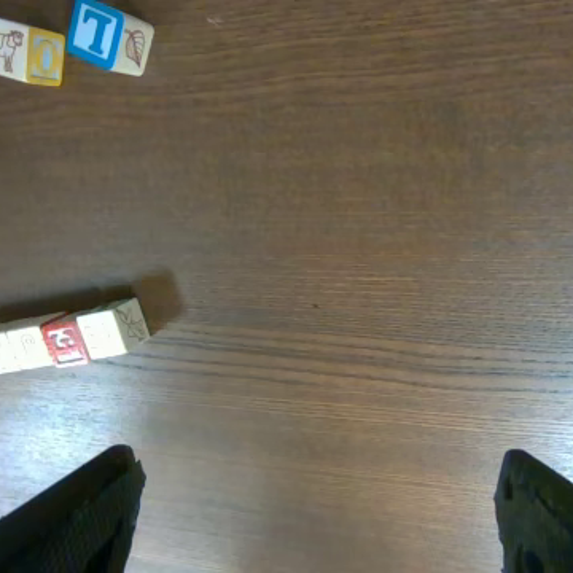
- Find the gripper displacement, left-right and up-down in the camera view, that aligns it with the line drawing @ (3, 42).
a) right by 17.9 centimeters; down by 7.6 centimeters
b) left by 17.9 centimeters; down by 7.6 centimeters
c) left by 17.9 centimeters; up by 7.6 centimeters
d) right by 17.9 centimeters; up by 7.6 centimeters
- c
- how far the snail block @ (109, 34) from gripper fingers
a) 27.1 centimeters
b) 12.4 centimeters
c) 40.0 centimeters
d) 18.3 centimeters
- a
